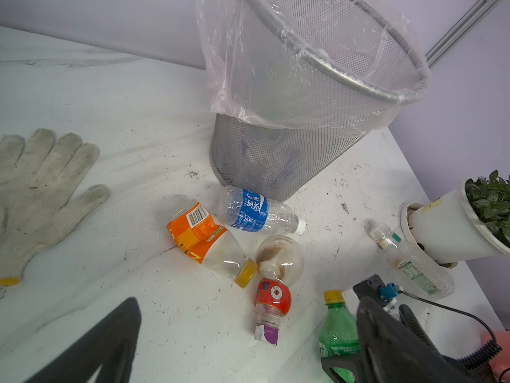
distance from fingertips to the black barcode? Answer in cm.
25.9
does the gripper need to shift right to line up with the white glove
Yes or no?
No
How much more must the gripper move forward for its fingers to be level with the white glove? Answer in cm.
18.1
